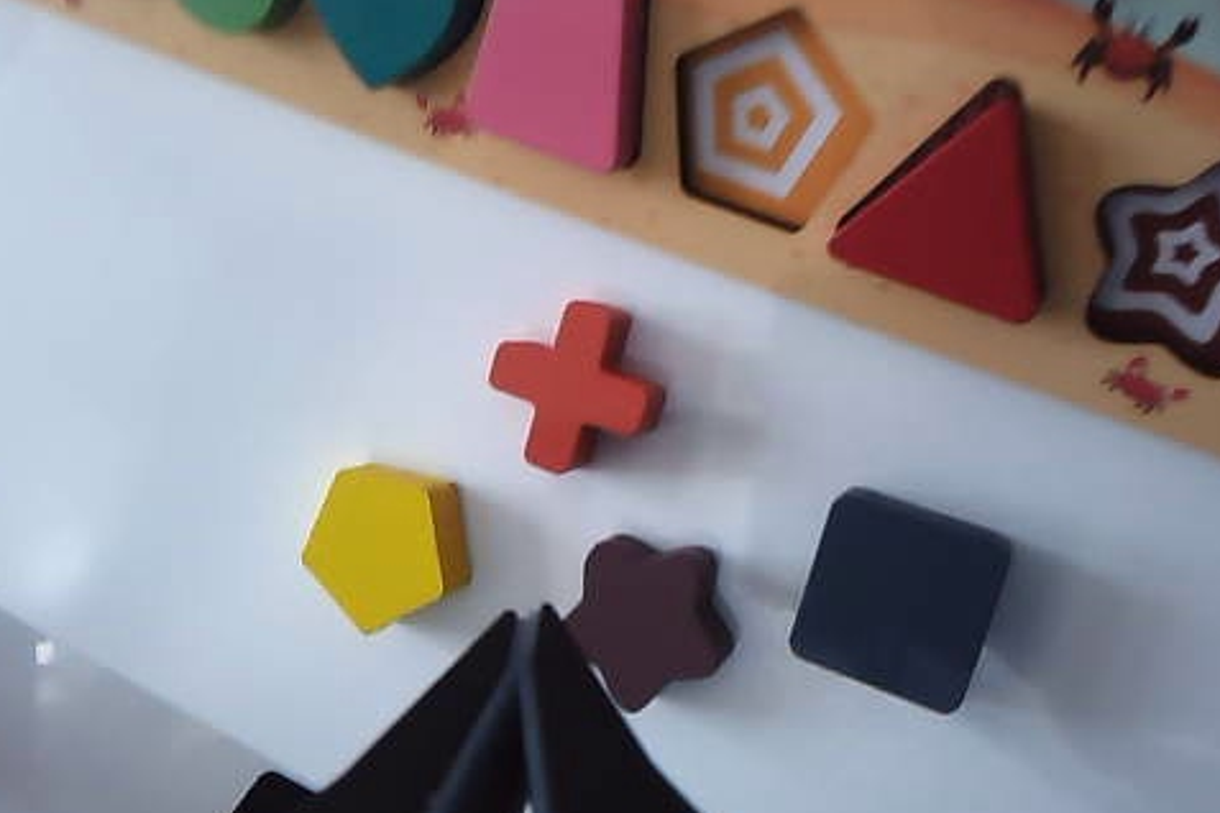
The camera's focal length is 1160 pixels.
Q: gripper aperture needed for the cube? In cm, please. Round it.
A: 3 centimeters
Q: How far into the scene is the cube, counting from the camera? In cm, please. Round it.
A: 21 centimeters
